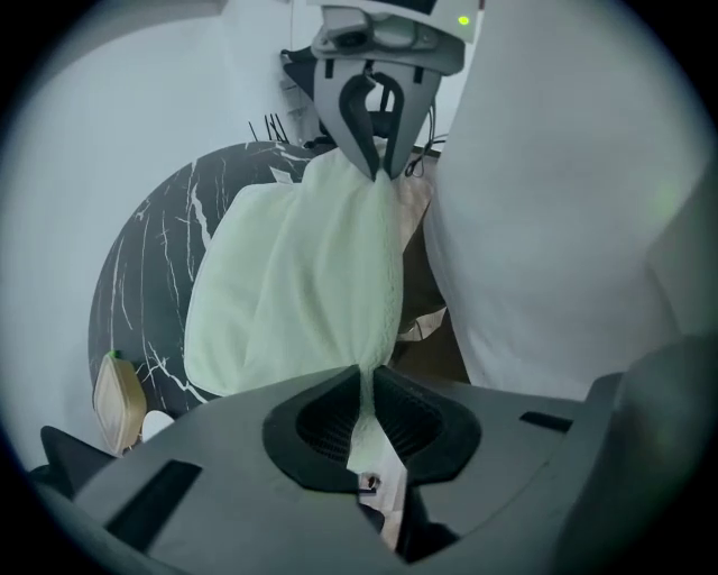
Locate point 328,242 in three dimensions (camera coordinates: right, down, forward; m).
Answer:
(-0.031, -0.042, 0.155)

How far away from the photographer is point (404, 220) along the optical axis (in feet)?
3.630

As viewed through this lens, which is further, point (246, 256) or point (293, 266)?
point (246, 256)

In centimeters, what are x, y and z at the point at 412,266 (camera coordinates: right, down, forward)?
(10.1, -3.9, 32.5)

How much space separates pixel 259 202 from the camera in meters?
0.234

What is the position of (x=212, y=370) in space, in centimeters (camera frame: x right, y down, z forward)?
(-17.6, 9.9, 15.0)

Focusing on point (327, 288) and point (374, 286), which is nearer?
point (374, 286)

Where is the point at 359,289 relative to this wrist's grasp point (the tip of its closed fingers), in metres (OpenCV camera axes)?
(-0.009, -0.051, 0.025)

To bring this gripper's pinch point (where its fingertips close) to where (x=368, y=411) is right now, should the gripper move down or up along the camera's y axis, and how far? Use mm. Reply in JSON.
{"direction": "down", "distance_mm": 32}

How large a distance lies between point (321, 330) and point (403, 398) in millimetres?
85

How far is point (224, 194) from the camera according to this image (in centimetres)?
24.6

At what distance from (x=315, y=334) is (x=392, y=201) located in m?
0.136

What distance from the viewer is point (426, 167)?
1361 mm

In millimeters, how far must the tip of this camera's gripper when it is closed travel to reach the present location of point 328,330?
47

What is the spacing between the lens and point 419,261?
0.299 m

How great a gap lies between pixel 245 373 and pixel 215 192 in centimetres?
34.1

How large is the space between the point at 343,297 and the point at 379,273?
0.122ft

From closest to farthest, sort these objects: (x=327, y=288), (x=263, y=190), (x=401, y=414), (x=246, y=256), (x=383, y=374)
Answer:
(x=401, y=414) → (x=383, y=374) → (x=327, y=288) → (x=246, y=256) → (x=263, y=190)

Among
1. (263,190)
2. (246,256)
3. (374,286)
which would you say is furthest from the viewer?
(263,190)

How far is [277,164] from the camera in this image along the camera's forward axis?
27.8 cm

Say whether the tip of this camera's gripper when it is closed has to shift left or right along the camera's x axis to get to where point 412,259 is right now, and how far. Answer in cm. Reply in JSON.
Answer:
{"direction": "right", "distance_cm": 9.2}

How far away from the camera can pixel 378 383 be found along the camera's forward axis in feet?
0.318

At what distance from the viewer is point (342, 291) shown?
0.142 meters

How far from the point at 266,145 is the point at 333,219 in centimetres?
38.2

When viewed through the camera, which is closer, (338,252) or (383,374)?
(383,374)

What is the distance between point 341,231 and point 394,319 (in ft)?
0.304

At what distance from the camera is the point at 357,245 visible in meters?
0.147
